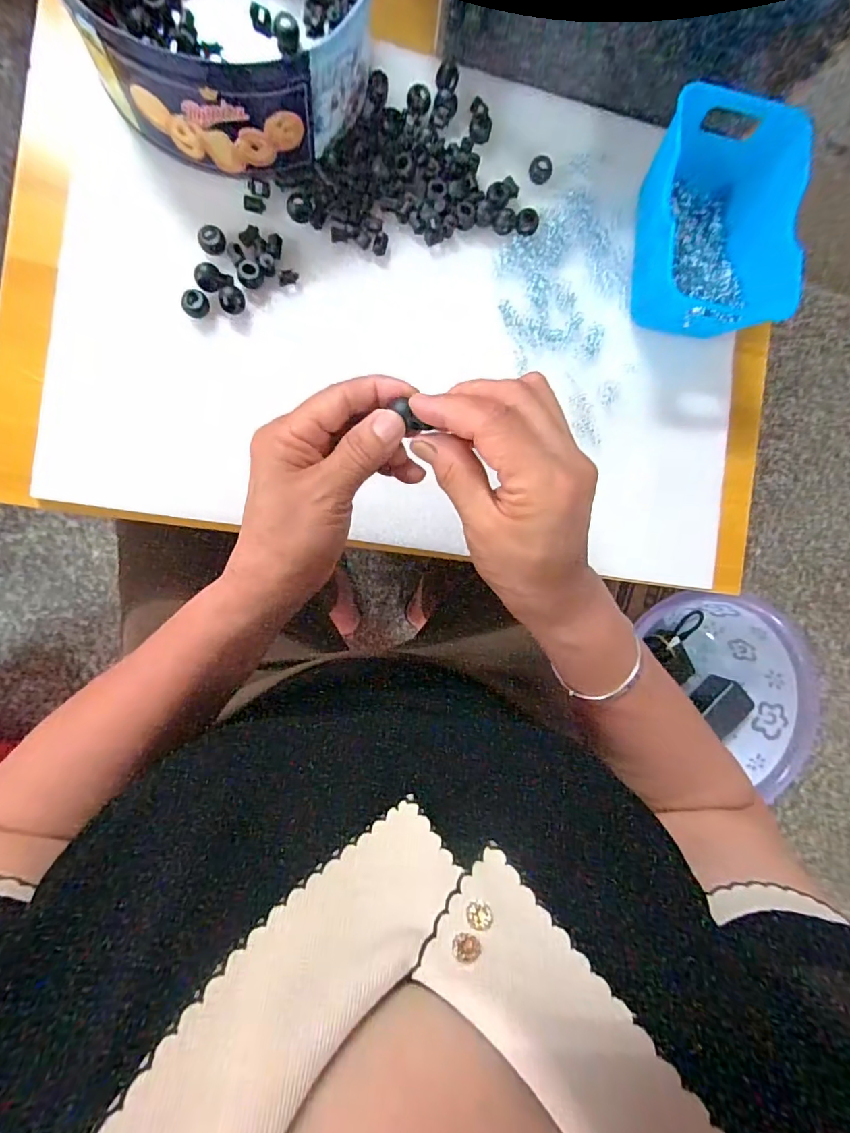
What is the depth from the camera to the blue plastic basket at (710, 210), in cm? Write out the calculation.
Edges: (710, 83), (710, 338)
Actual span across the line of sight ≈ 18.9 cm
Apparent span = 338 − 83 = 255 px
Focal length ≈ 480 px
Depth = focal length × actual span / apparent span = 480 × 18.9 / 255 = 35.6 cm
